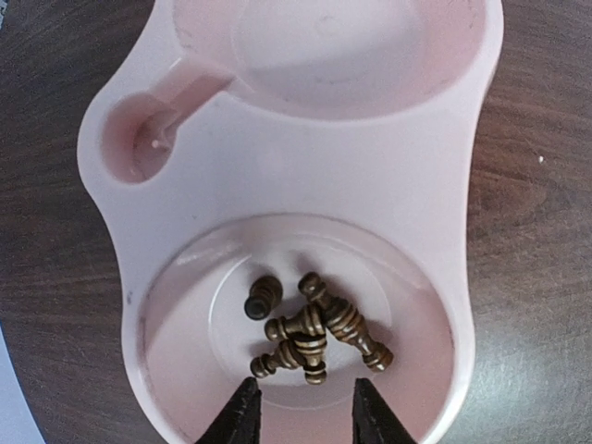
I want the one farther from the camera, point column 247, row 87 or the pink bowl at column 277, row 176. Answer in a sentence.
Answer: Of point column 247, row 87 and the pink bowl at column 277, row 176, the more distant from the viewpoint is point column 247, row 87.
How far is point column 371, row 58 from where the picture was taken, in inches? Answer in a sentence.
Answer: The distance between the lens and point column 371, row 58 is 5.0 inches.
Of the two, point column 543, row 177 and point column 166, row 198, which is closest to the camera? Answer in a sentence.
Answer: Of point column 543, row 177 and point column 166, row 198, nearest the camera position is point column 166, row 198.
please estimate depth for the worktop at column 536, row 231
[inches] Answer in a sentence.
Answer: The worktop at column 536, row 231 appears at a camera distance of 5.5 inches.
